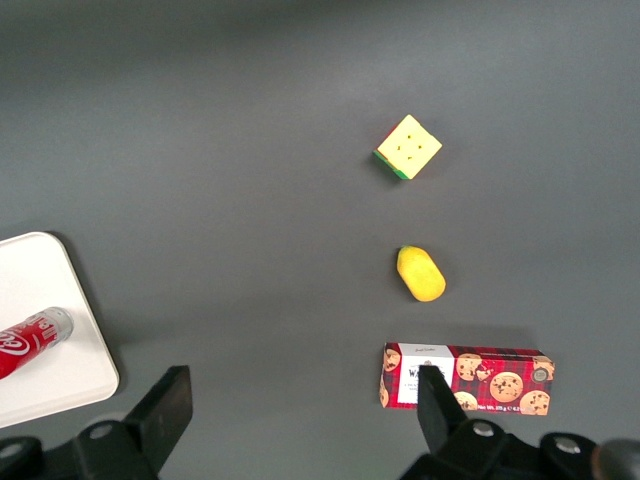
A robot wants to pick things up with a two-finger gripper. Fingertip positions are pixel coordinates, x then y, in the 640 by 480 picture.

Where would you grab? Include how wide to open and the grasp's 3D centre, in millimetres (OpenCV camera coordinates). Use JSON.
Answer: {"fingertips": [[382, 128], [425, 169]], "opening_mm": 77, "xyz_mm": [102, -117, 495]}

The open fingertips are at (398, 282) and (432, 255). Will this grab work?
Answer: Yes

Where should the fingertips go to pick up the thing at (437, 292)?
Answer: [[396, 283], [437, 258]]

